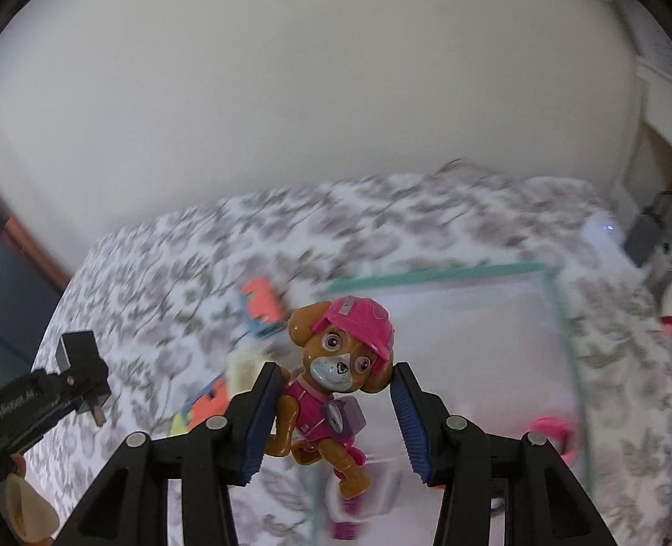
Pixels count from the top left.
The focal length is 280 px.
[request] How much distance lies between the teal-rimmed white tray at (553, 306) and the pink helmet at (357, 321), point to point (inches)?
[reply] Approx. 9.3in
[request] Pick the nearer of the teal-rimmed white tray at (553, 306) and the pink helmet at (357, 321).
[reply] The pink helmet
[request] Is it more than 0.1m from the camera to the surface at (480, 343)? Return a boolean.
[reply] True
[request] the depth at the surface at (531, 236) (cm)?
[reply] Approx. 29.4cm
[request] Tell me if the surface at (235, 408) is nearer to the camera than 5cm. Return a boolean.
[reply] False
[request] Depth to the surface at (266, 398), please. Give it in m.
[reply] Approx. 0.088m
